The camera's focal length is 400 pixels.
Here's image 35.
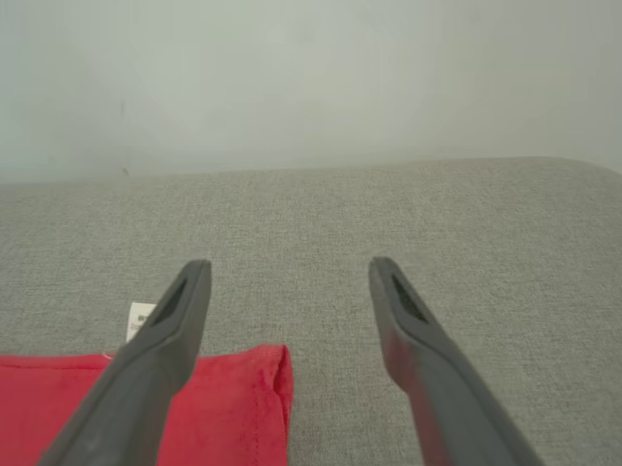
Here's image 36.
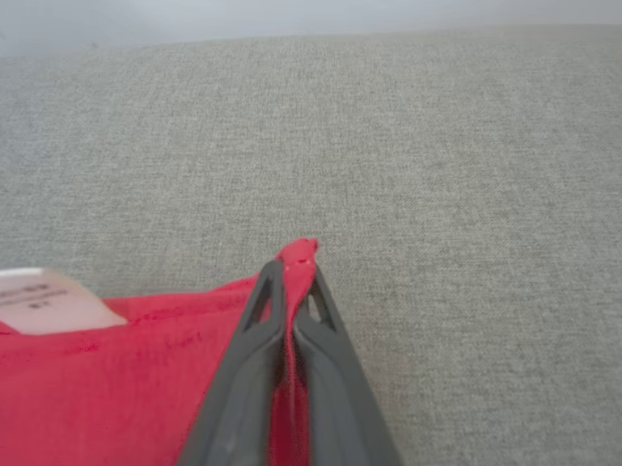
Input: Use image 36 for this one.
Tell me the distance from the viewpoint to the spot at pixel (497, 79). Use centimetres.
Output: 19.6
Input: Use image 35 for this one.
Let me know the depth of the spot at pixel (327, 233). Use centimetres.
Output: 27.5
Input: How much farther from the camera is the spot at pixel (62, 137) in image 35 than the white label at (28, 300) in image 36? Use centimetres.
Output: 38.1
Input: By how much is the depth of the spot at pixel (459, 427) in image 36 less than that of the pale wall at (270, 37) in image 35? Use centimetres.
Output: 30.6
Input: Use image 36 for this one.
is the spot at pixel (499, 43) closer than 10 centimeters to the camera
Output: no
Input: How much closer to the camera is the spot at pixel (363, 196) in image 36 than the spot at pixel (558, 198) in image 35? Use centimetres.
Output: 16.3
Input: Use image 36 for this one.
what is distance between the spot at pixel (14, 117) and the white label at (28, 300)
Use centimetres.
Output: 13.9
